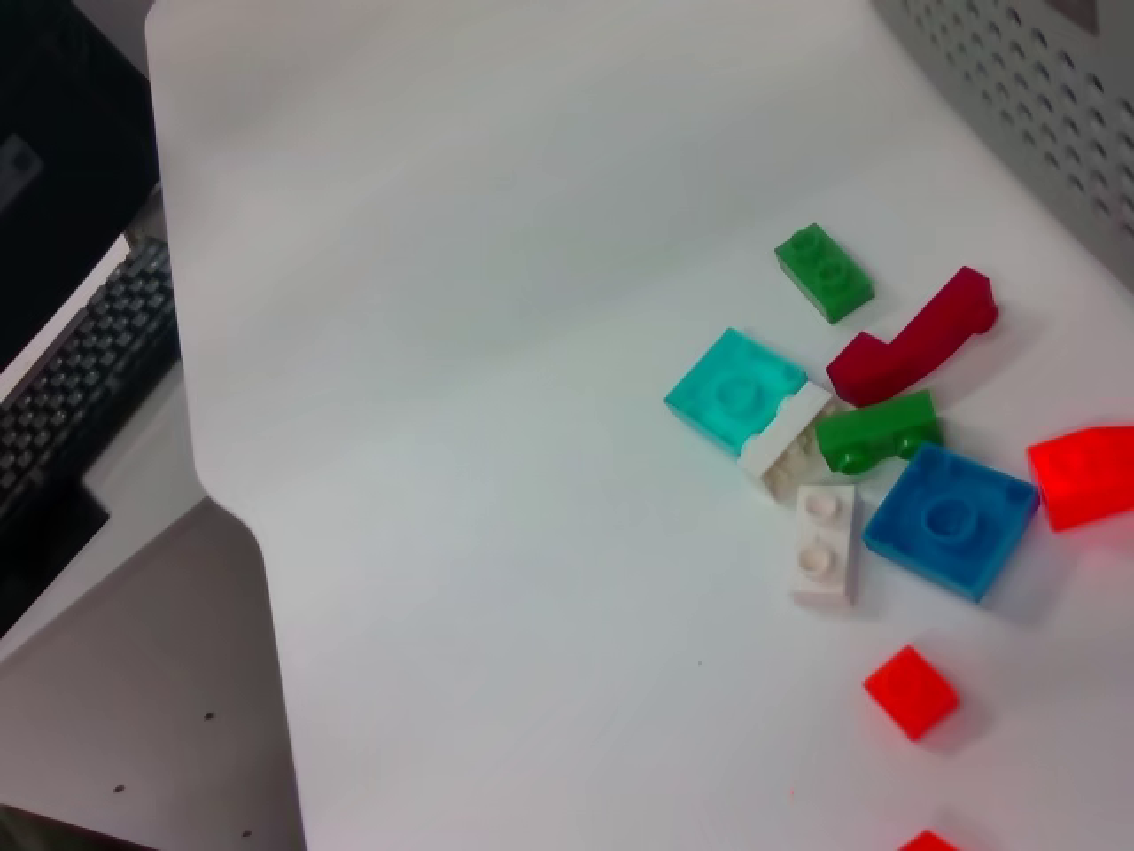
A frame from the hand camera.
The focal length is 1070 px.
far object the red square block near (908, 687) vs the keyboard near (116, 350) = The keyboard
